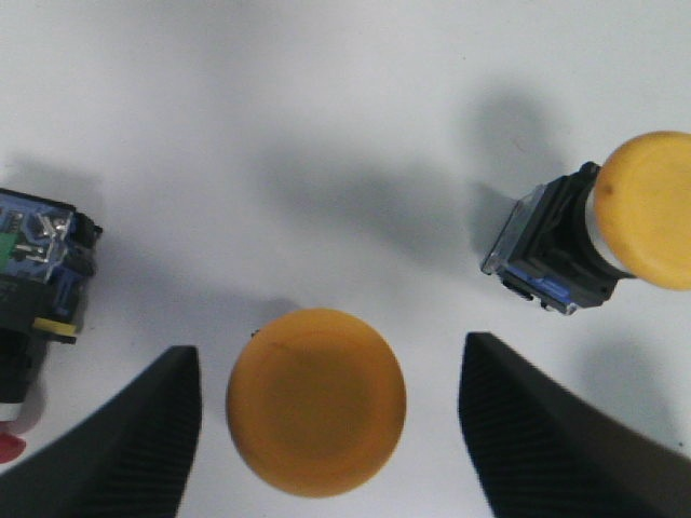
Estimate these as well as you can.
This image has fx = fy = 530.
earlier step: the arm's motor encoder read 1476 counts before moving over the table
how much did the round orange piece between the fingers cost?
i can't tell what it cost from a photo.

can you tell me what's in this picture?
it's a view down onto a pale surface with round orange button-like pieces, a black boxy part under one of them, another dark device at the left edge and two blurry dark gripper fingers at the bottom.

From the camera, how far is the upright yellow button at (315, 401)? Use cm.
11.8

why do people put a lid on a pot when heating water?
it keeps the heat in so the water boils faster.

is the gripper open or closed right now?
it's open, with a gap between the two dark fingers.

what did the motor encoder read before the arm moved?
1476 counts

